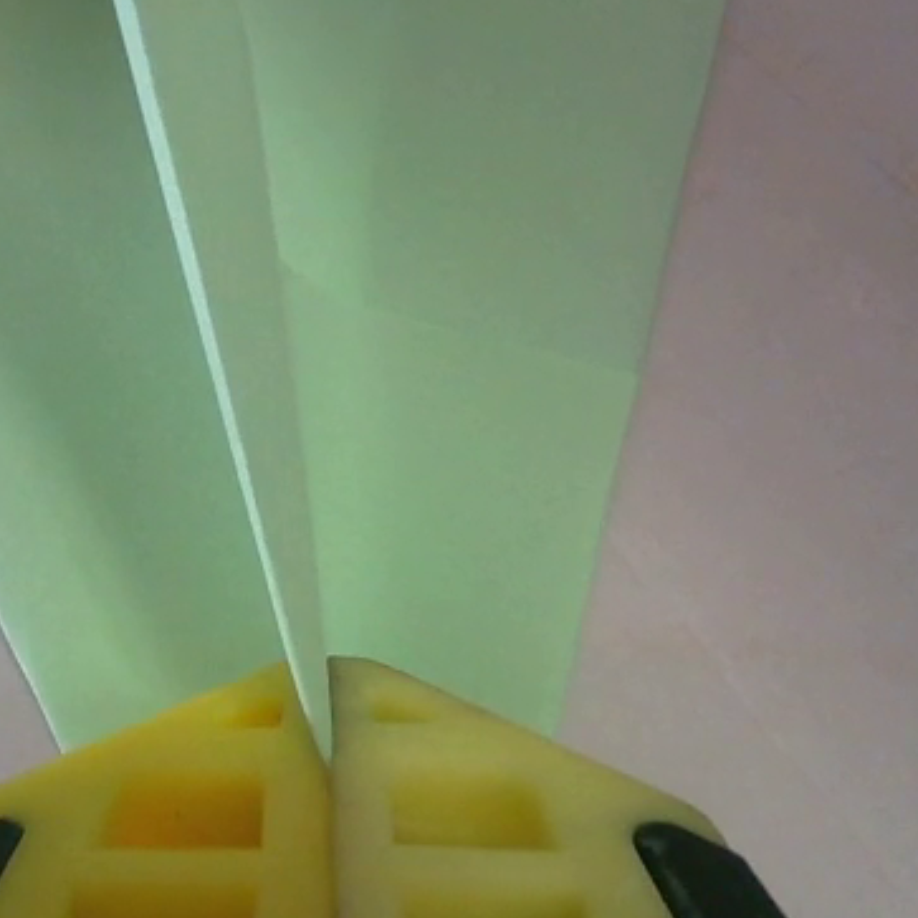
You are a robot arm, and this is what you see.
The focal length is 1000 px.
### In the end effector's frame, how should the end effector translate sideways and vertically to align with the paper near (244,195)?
0.9 cm left / 3.9 cm up

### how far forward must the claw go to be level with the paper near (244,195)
3.7 cm

